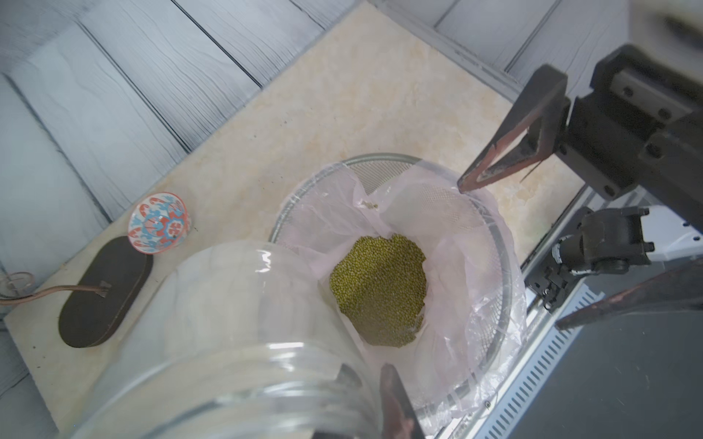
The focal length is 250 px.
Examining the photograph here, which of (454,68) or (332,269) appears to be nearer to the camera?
(332,269)

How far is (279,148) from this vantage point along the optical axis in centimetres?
57.6

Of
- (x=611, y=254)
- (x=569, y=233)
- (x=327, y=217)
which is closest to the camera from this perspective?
(x=327, y=217)

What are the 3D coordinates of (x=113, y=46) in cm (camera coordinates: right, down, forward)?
(-41.4, -29.3, 41.3)

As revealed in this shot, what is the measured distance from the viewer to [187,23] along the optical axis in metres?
0.46

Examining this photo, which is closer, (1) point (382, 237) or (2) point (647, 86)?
(2) point (647, 86)

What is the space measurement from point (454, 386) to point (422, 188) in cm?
17.5

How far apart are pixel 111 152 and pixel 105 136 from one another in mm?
30

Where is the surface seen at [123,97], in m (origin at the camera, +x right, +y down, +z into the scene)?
(-0.437, -0.234, 0.453)

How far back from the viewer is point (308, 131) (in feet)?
1.91

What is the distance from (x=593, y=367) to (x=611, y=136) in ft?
1.54

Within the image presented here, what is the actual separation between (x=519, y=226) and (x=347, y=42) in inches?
23.55

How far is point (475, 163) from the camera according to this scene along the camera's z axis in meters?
0.17

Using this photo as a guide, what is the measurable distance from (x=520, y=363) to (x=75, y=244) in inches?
35.52

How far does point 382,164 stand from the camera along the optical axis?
25.9cm

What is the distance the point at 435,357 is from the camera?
0.789 feet

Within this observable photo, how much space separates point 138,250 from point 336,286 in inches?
16.23

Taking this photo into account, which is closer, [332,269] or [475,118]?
[332,269]

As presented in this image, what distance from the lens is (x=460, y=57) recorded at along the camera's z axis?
614mm

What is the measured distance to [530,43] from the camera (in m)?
0.55

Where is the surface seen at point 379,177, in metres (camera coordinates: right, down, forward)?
(0.022, -0.057, 0.273)

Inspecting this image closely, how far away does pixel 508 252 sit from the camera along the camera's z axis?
0.22m

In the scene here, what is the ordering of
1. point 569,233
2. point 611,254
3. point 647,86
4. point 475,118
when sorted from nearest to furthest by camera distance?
point 647,86, point 611,254, point 569,233, point 475,118
